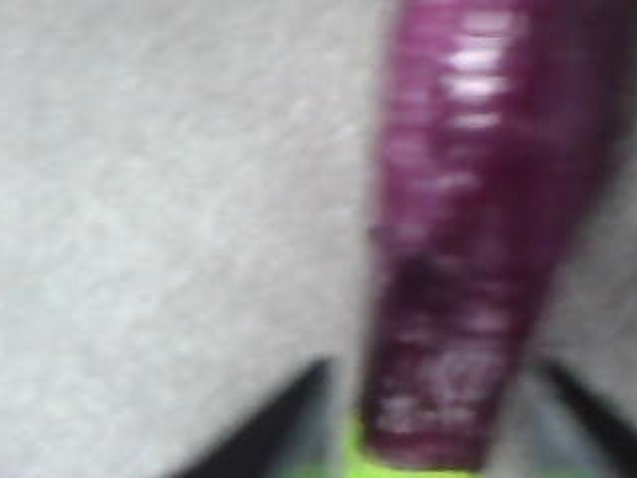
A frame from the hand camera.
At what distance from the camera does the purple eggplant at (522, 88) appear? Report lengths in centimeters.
roughly 11.2 cm
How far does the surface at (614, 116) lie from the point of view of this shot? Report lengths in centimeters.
roughly 14.0 cm
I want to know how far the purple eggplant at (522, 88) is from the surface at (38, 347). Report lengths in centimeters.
roughly 10.0 cm
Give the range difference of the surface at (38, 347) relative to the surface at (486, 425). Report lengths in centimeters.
roughly 4.2 cm
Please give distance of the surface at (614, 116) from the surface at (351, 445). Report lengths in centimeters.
roughly 6.6 cm
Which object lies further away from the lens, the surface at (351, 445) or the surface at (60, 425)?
the surface at (60, 425)
